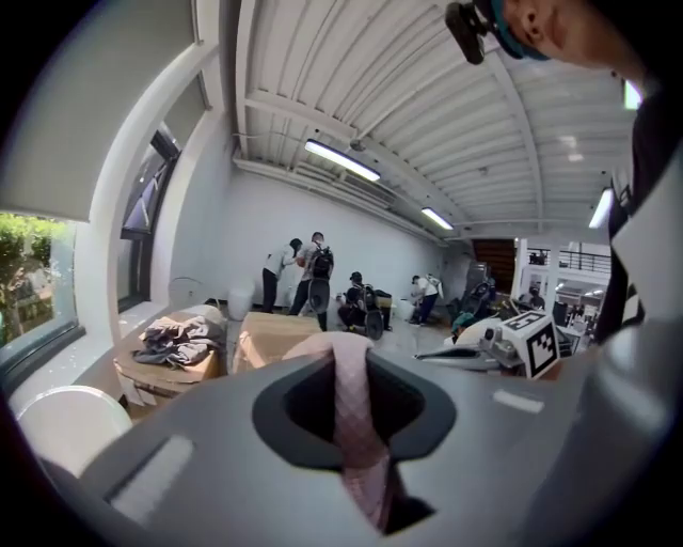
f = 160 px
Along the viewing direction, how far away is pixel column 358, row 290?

2.49 meters.

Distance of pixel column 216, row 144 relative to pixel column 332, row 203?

2.33 meters.

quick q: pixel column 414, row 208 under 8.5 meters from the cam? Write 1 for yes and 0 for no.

1

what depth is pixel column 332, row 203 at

3.24 meters.

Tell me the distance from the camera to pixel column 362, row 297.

2.35 meters.

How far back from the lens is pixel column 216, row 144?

1.26 meters.

